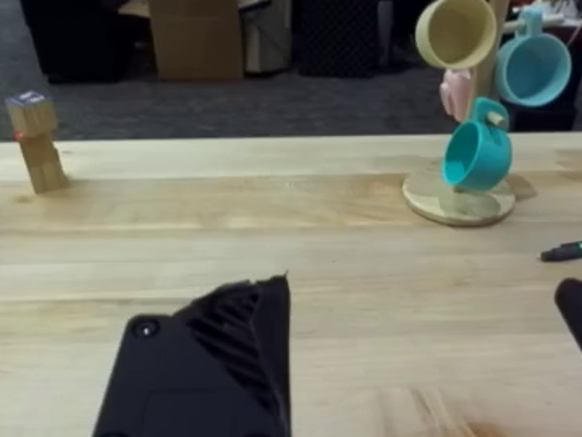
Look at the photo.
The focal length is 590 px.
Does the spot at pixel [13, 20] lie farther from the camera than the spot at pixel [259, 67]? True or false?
True
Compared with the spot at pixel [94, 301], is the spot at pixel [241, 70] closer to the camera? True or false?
False
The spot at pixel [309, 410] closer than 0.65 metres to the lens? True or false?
True
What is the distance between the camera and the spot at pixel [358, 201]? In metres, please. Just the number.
0.553
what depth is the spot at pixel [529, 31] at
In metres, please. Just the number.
0.468
